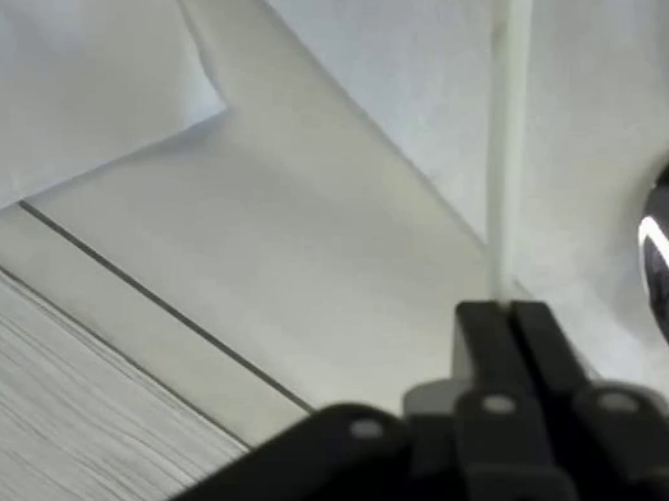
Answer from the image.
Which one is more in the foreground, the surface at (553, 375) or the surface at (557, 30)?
The closer one is the surface at (553, 375).
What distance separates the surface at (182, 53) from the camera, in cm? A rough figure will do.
25 centimetres, roughly.
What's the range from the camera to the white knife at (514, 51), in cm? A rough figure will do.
It's 21 centimetres away.
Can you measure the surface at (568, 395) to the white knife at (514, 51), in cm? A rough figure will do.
It's about 10 centimetres.
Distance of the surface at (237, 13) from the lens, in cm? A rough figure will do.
Looks like 24 centimetres.
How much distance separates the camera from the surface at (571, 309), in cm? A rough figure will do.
The camera is 24 centimetres from the surface at (571, 309).
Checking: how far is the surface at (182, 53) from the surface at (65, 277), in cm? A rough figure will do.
Straight line: 10 centimetres.
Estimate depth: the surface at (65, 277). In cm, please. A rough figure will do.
Close to 31 centimetres.
